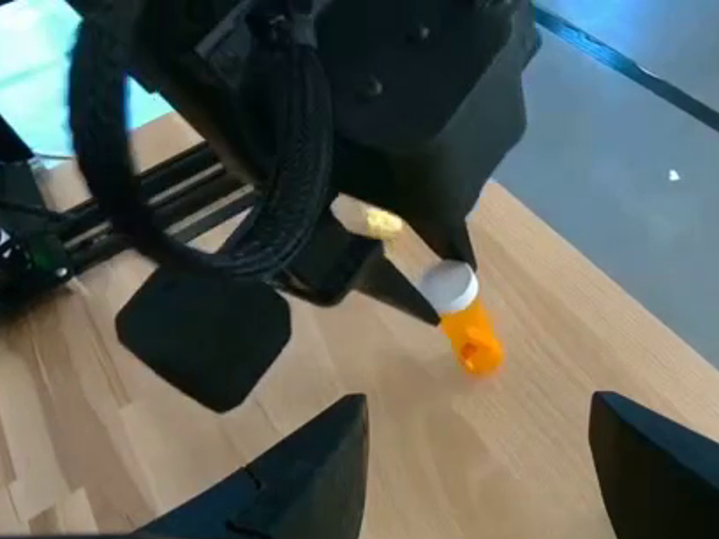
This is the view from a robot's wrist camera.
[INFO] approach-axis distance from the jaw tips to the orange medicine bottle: 16.3 centimeters.
